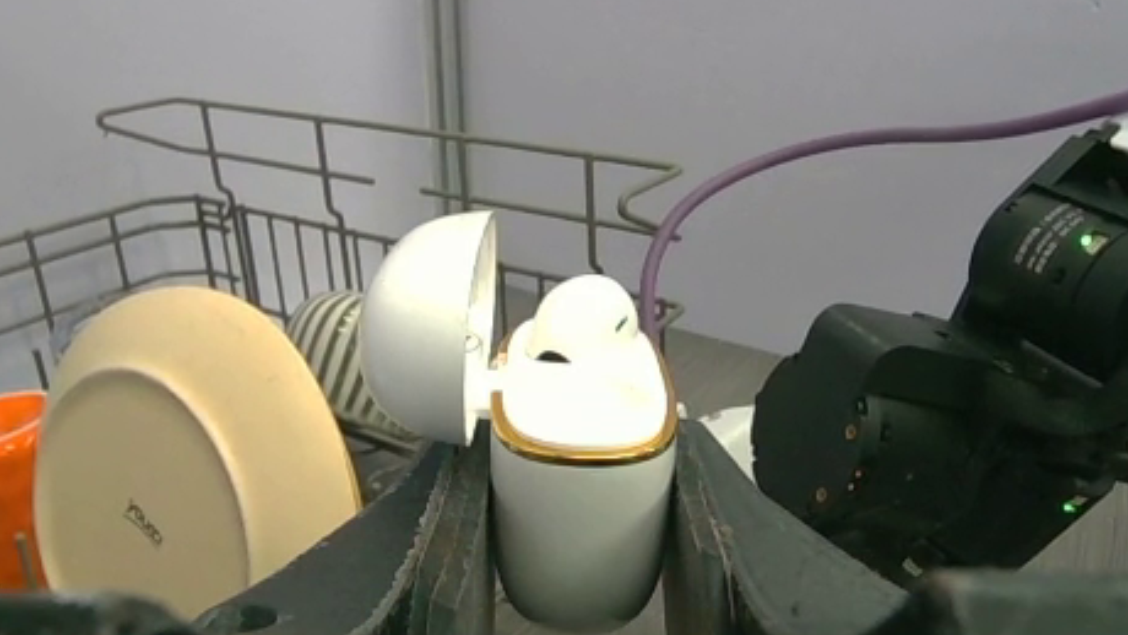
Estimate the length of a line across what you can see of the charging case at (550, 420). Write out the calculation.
True span ≈ 5.5 cm
Edges: (419, 225), (657, 580)
Span in pixels = √((657 − 419)² + (580 − 225)²) = 427 px
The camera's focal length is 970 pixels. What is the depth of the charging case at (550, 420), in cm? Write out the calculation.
Depth = focal length × true span ÷ span in pixels = 970 × 5.5 ÷ 427 = 12.5 cm
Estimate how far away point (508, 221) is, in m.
1.004
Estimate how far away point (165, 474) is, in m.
0.370
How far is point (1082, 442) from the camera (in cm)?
31.1
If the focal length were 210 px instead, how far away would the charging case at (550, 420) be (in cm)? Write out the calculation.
Depth = focal length × true span ÷ span in pixels = 210 × 5.5 ÷ 427 = 2.7 cm
